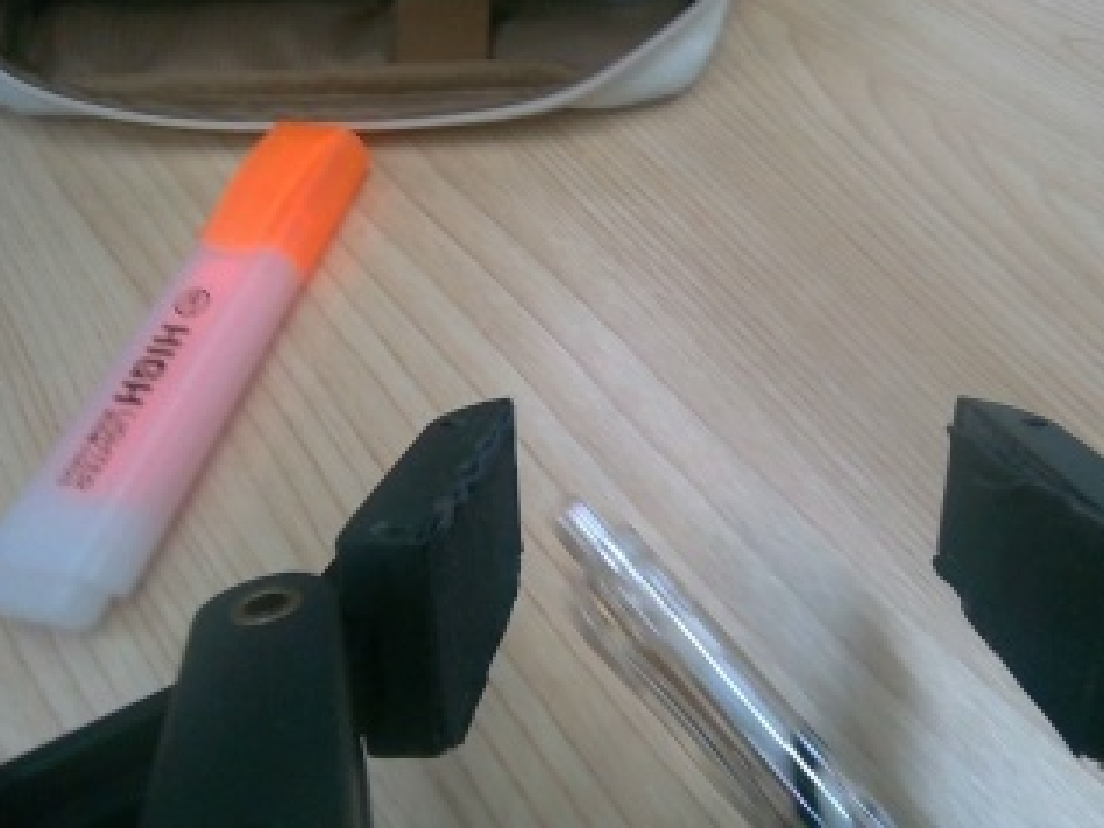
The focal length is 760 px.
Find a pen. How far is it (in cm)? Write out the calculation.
Location: (648, 627)
Endpoints: (668, 718), (738, 656)
Span in pixels = √((738 − 668)² + (718 − 656)²) = 94 px
True span ≈ 1.5 cm
Distance from the camera = focal length × true span / span in pixels = 760 × 1.5 / 94 = 12.1 cm
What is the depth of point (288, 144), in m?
0.18
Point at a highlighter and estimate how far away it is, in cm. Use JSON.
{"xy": [78, 536], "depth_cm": 12.9}
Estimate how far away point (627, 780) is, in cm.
11.9
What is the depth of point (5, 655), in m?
0.13
